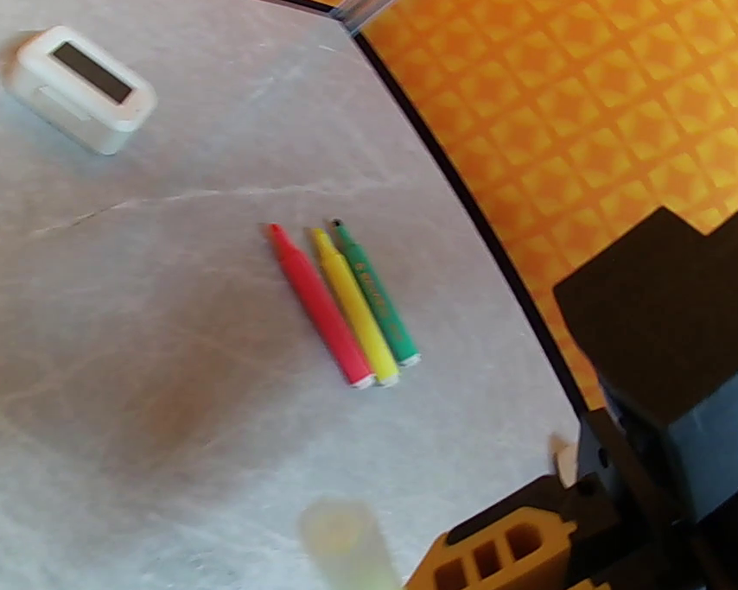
[request] Depth reading at the cap near x=347, y=562?
[reply] Its depth is about 0.106 meters.
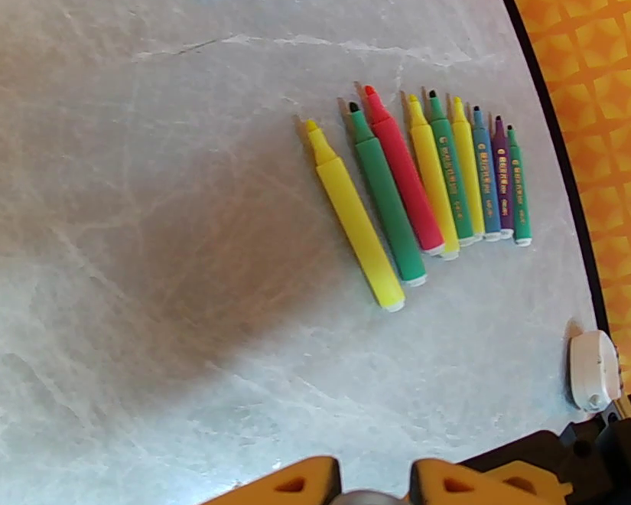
[request] Depth reading at the surface at x=395, y=148?
[reply] Its depth is about 0.330 meters.
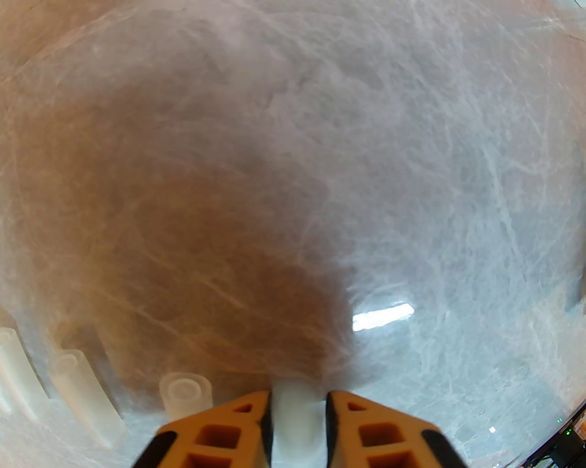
[request] Depth reading at the pale cap near x=297, y=422?
[reply] Its depth is about 0.097 meters.
